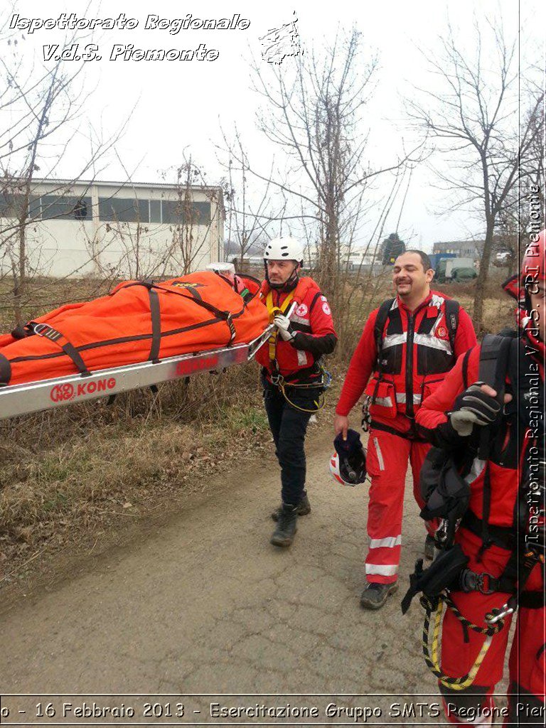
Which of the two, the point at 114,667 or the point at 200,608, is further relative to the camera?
the point at 200,608

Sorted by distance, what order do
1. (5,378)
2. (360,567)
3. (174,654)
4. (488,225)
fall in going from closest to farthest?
(5,378), (174,654), (360,567), (488,225)

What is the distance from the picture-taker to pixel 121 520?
13.5 feet

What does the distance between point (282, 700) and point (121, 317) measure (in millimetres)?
2088

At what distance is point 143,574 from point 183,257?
427 centimetres

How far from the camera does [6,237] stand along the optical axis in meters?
4.54

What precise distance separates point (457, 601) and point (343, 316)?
24.3 feet

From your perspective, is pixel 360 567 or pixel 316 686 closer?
pixel 316 686

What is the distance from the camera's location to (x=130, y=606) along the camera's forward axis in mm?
3107

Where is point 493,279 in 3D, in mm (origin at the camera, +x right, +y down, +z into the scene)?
(5132, -1975, 11953)

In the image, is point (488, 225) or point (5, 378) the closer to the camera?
point (5, 378)

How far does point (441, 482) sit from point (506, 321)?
33.5 feet

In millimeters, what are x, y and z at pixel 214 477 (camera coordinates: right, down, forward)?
(-569, 1101, 4992)

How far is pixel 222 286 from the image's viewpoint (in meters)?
3.42

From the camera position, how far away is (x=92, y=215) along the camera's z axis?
5.55m

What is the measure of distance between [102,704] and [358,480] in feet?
6.47

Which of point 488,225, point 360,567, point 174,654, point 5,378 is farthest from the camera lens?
point 488,225

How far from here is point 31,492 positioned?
4.07m

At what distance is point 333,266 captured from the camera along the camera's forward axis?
8844 mm

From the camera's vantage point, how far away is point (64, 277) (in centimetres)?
542

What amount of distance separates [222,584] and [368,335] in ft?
6.11

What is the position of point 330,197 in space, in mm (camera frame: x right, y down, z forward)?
(1030, -2989, 9258)

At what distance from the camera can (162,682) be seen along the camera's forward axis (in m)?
2.54
